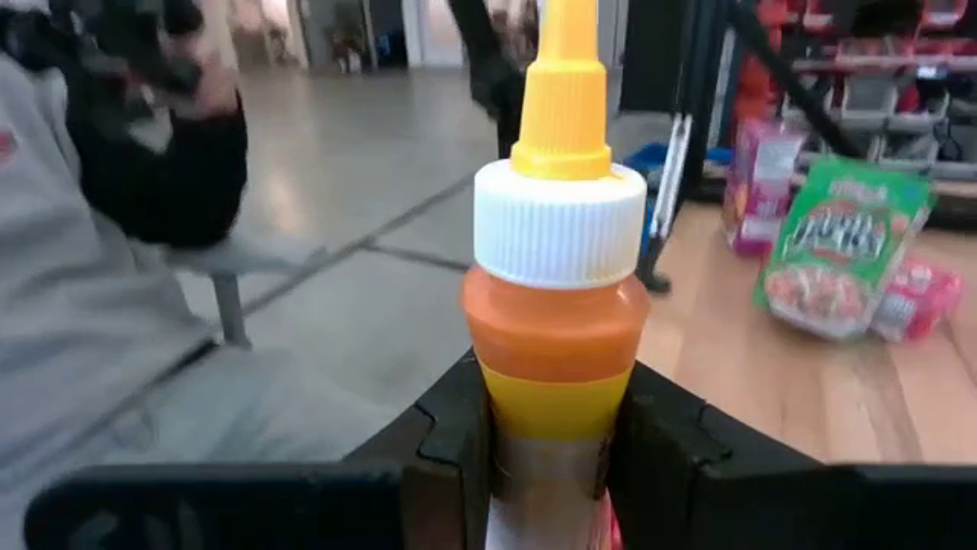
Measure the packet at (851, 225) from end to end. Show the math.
True span ≈ 12.4 cm
Endpoints: (801, 328), (879, 170)
Apparent span = √((879 − 801)² + (328 − 170)²) = 176 px
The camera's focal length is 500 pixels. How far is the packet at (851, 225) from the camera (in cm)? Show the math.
Depth = focal length × true span ÷ apparent span = 500 × 12.4 ÷ 176 = 35.2 cm
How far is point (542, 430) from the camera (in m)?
0.081
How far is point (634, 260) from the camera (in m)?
0.077
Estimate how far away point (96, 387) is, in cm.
55.4
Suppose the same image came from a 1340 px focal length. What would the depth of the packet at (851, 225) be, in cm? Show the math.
Depth = focal length × true span ÷ apparent span = 1340 × 12.4 ÷ 176 = 94.4 cm
